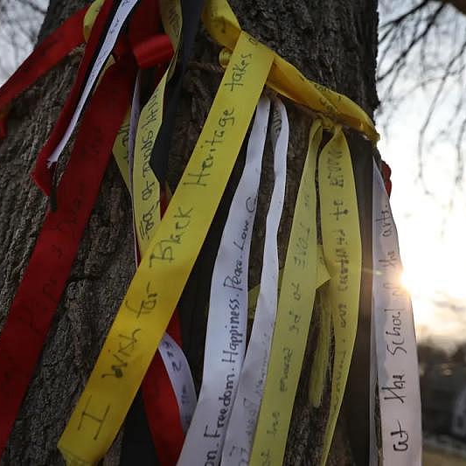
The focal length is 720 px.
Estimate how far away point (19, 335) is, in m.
0.705
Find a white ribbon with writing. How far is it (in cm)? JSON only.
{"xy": [393, 343], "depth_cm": 79.6}
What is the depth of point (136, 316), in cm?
64.5
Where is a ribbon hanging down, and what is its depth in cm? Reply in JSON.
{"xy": [263, 311], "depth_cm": 69.7}
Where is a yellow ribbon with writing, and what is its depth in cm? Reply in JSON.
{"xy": [166, 260], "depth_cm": 66.1}
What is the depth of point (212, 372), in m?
0.647
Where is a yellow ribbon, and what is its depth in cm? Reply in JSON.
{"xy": [289, 319], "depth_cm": 71.6}
